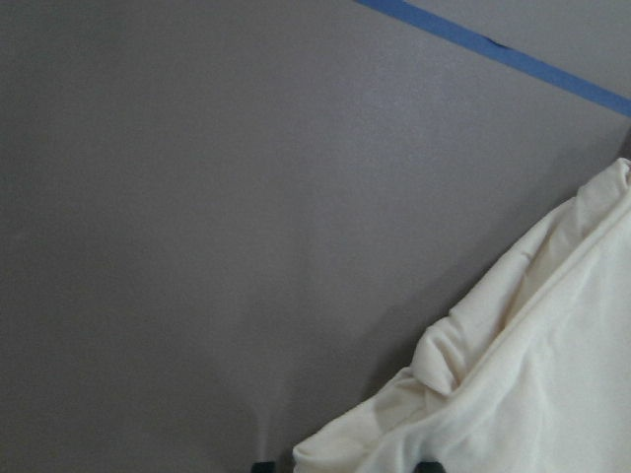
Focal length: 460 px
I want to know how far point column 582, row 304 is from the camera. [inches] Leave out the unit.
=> 7.7
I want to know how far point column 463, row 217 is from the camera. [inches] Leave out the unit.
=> 7.5
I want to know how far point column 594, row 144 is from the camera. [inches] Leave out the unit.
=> 8.6
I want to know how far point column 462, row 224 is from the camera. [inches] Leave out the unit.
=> 7.5
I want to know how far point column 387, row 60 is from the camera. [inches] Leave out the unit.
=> 7.6
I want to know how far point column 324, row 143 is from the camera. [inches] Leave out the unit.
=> 7.0
